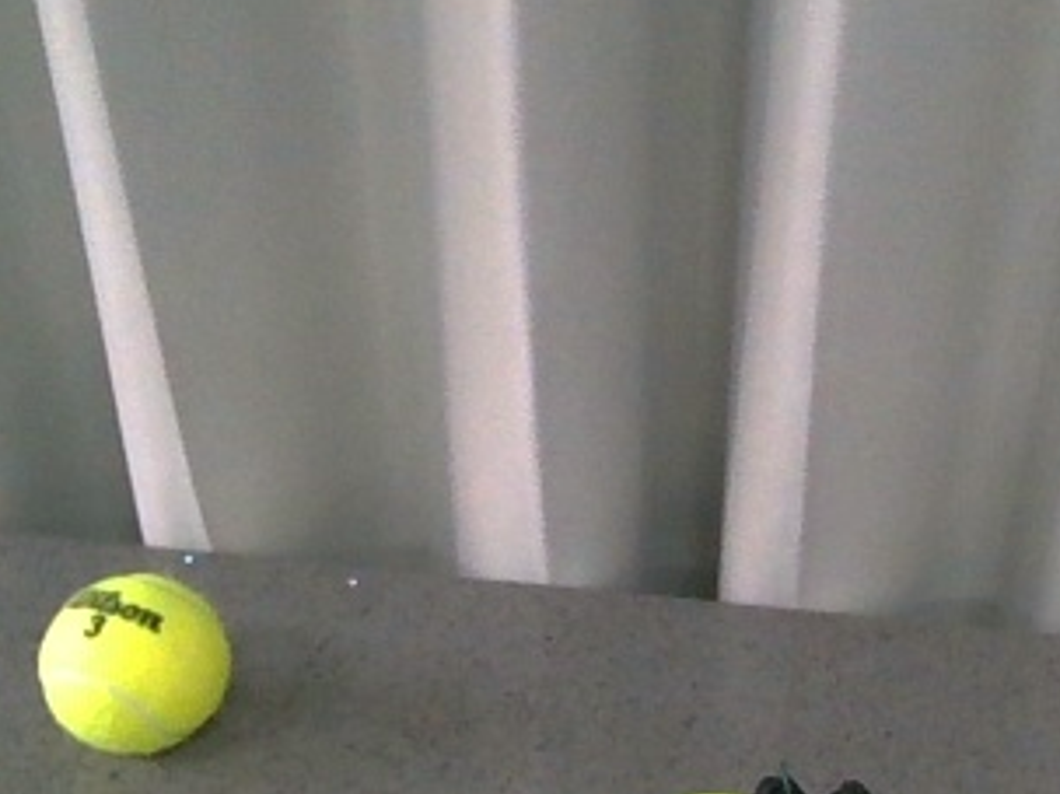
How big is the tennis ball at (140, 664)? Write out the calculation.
Physical span: about 6.7 cm
Edges: (40, 664), (229, 664)
Span in the image = 229 - 40 = 189 px
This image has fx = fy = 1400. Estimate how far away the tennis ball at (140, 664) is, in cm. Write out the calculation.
Distance = focal length * physical span / span in the image = 1400 * 6.7 / 189 = 49.6 cm
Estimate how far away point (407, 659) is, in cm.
60.6
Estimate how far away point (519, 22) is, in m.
0.498
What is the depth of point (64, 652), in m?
0.511
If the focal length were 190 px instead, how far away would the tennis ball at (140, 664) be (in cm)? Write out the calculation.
Distance = focal length * physical span / span in the image = 190 * 6.7 / 189 = 6.7 cm
